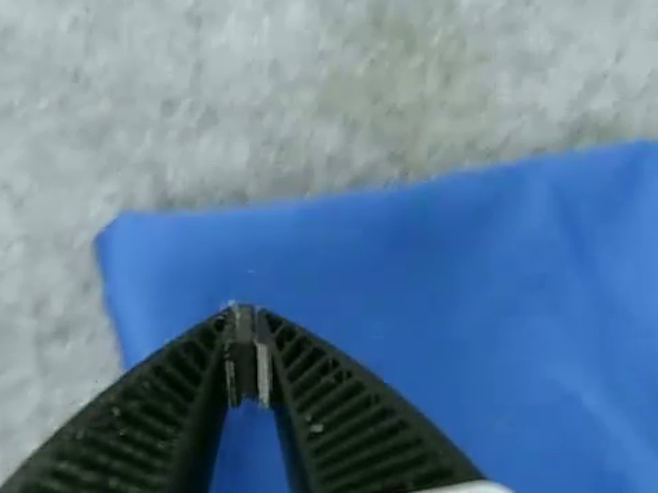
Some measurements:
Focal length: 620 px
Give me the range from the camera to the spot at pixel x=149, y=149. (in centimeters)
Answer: 15.7 centimeters
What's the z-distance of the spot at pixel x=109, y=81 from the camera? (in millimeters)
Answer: 155 millimeters
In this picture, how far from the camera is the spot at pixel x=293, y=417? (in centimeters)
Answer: 9.6 centimeters
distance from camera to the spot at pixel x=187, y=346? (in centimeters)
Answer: 11.3 centimeters
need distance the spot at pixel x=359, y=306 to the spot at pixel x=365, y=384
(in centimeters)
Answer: 6.3 centimeters
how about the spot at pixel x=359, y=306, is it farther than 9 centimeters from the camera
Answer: yes
